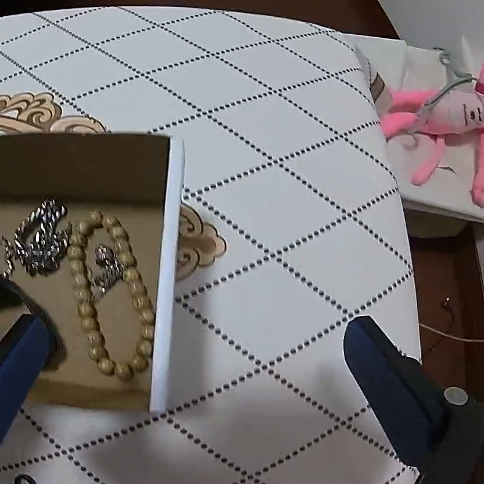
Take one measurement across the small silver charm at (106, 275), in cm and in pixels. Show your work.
Real size ≈ 2.8 cm
Endpoints: (103, 295), (111, 249)
Size in pixels = √((111 - 103)² + (295 - 249)²) = 47 px
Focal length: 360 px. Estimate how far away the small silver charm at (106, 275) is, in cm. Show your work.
Distance from the camera = focal length · real size / size in pixels = 360 · 2.8 / 47 = 21.4 cm
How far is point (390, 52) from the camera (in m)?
0.65
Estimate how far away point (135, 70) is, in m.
0.28
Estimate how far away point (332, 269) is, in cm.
21.7
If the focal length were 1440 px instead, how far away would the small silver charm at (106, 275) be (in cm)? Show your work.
Distance from the camera = focal length · real size / size in pixels = 1440 · 2.8 / 47 = 85.8 cm
